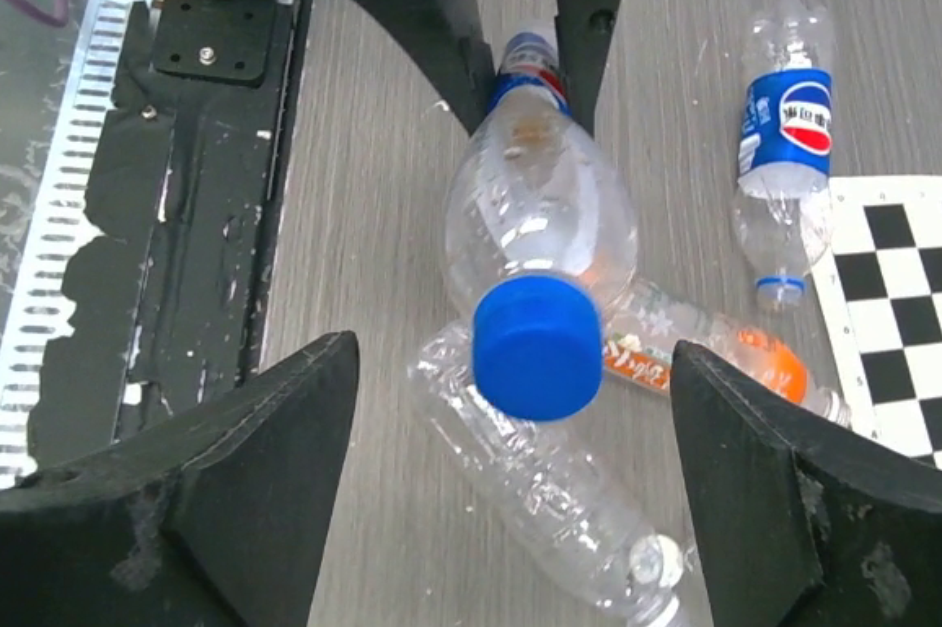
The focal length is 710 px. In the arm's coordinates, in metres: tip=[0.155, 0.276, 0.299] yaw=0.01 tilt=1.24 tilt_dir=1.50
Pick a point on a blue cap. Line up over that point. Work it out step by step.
Blue cap: at (537, 321)
Spot straight below the gripper: (503, 360)
Gap right in the picture: about 0.006 m
Gap up in the picture: about 0.007 m
Picture right, in the arm's axes = (cos(yaw), sin(yaw)) = (cos(0.01), sin(0.01)) = (1.000, 0.010)
Picture up, in the arm's axes = (-sin(yaw), cos(yaw)) = (-0.010, 1.000)
Move = gap right * picture right + gap up * picture up = 0.006 * (1.000, 0.010) + 0.007 * (-0.010, 1.000) = (0.006, 0.007) m
Goal = tip + move = (0.155, 0.276) + (0.006, 0.007) = (0.161, 0.283) m
Length of the move = sqrt(0.006^2 + 0.007^2) = 0.009 m
Lined up before the move (within 0.02 m)? 0.009 < 0.02, so yes
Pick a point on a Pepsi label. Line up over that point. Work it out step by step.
Pepsi label: at (786, 132)
Spot straight below the gripper: (503, 360)
Gap right in the picture: about 0.232 m
Gap up in the picture: about 0.217 m
Picture right, in the arm's axes = (cos(yaw), sin(yaw)) = (cos(0.01), sin(0.01)) = (1.000, 0.010)
Picture up, in the arm's axes = (-sin(yaw), cos(yaw)) = (-0.010, 1.000)
Move = gap right * picture right + gap up * picture up = 0.232 * (1.000, 0.010) + 0.217 * (-0.010, 1.000) = (0.230, 0.219) m
Goal = tip + move = (0.155, 0.276) + (0.230, 0.219) = (0.385, 0.495) m
Length of the move = sqrt(0.230^2 + 0.219^2) = 0.318 m
Lined up before the move (within 0.02 m)? 0.318 >= 0.02, so no
